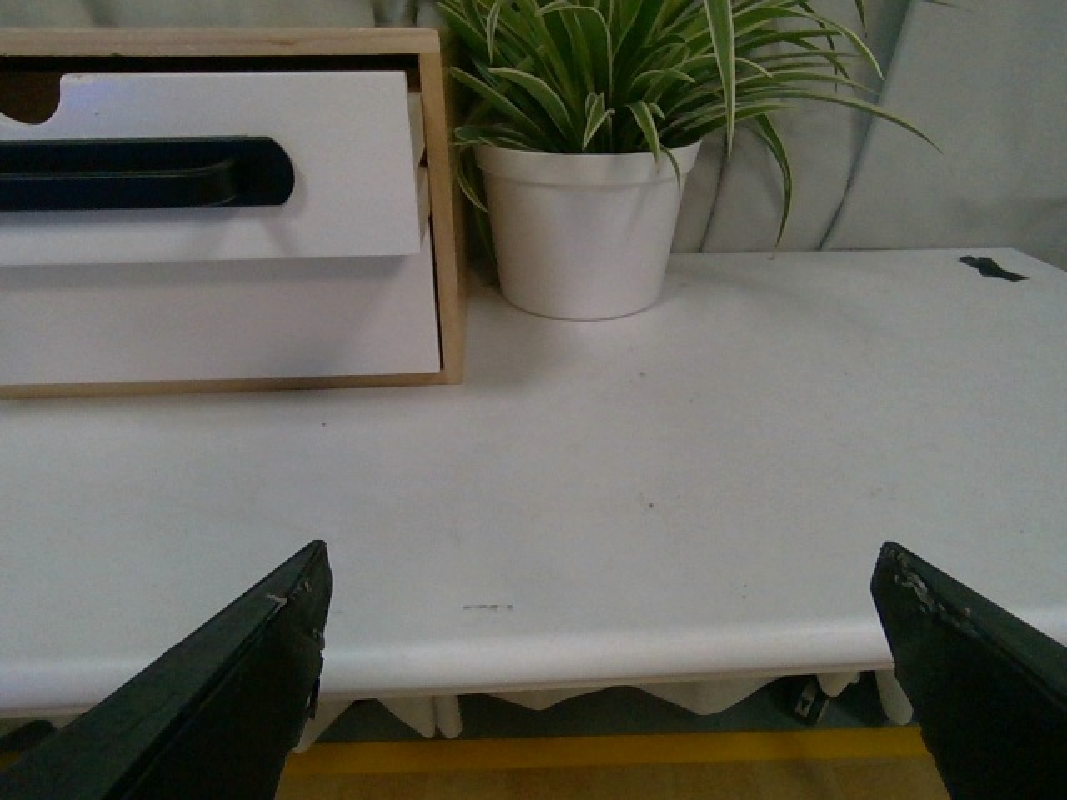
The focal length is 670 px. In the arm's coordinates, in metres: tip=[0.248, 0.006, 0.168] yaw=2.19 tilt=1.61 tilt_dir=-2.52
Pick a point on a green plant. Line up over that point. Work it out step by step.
Green plant: at (609, 75)
Where the gripper would land: below the image
Error right in the image ≈ 0.042 m
Error up in the image ≈ 0.428 m
Image right, in the arm's axes = (cos(yaw), sin(yaw)) = (cos(2.19), sin(2.19)) = (-0.580, 0.814)
Image up, in the arm's axes = (-sin(yaw), cos(yaw)) = (-0.814, -0.580)
Move = error right × image right + error up × image up = 0.042 × (-0.580, 0.814) + 0.428 × (-0.814, -0.580) = (-0.373, -0.214) m
Target = tip + move = (0.248, 0.006) + (-0.373, -0.214) = (-0.125, -0.208) m
Distance to move = √((-0.373)² + (-0.214)²) = 0.430 m
Lined up to begin with (within 0.02 m)? 0.430 ≥ 0.02, so no
